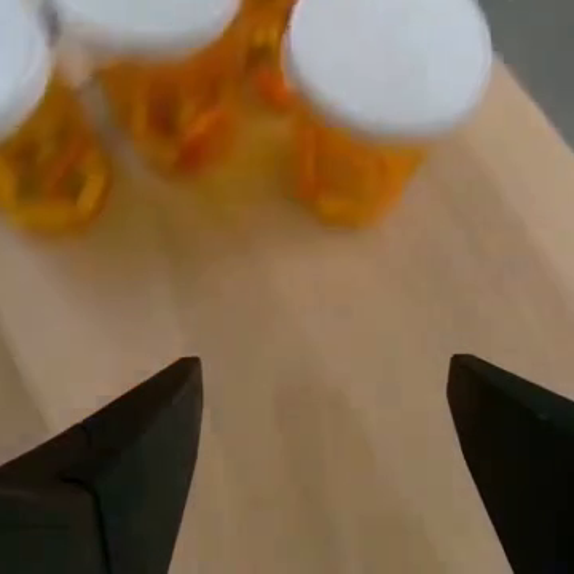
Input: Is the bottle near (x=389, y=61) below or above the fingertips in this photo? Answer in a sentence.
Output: In the photo, the bottle near (x=389, y=61) is above the fingertips.
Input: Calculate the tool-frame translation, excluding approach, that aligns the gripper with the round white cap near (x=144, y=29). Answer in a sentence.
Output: Shift 4.0 cm left and 6.8 cm up.
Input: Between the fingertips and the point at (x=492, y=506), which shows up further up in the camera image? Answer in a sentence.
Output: The fingertips are further up in the camera image.
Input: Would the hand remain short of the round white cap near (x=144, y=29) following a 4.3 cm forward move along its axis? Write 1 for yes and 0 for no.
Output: 0
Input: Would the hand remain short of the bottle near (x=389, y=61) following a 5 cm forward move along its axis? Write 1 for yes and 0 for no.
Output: 0
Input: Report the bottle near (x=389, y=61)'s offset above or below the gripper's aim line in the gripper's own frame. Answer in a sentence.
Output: It's 6.2 cm up.
